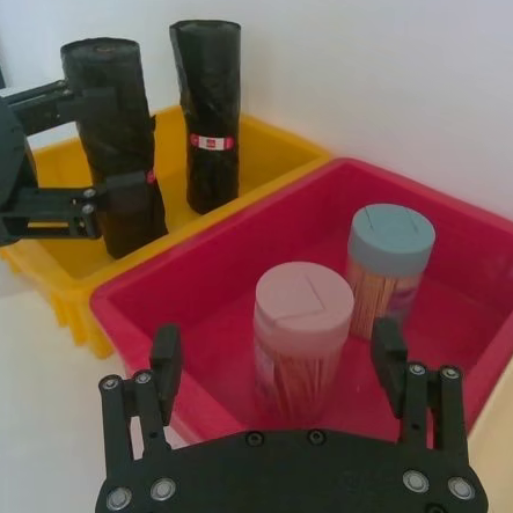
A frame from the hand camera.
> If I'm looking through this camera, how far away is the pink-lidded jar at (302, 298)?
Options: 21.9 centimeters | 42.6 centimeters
21.9 centimeters
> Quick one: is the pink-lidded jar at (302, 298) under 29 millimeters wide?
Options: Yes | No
No
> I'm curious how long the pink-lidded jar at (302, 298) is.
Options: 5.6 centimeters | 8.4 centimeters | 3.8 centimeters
8.4 centimeters
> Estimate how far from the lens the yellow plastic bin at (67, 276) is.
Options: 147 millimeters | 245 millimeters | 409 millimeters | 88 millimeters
245 millimeters
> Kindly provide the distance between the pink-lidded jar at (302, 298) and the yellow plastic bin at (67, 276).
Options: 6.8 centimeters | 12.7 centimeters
12.7 centimeters
